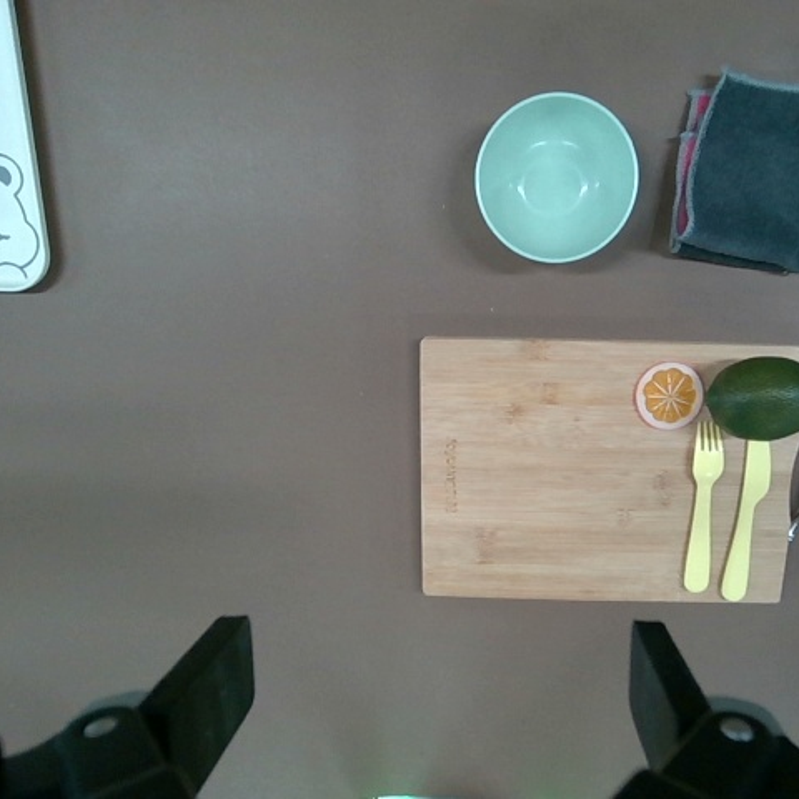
(1) Fingertips: closer than 0.5 meters to the orange slice at column 669, row 395? (Y/N)
Solution: Y.
(2) What distance lies between the cutting board at column 558, row 498 and the tips of the gripper, in meters?
Solution: 0.412
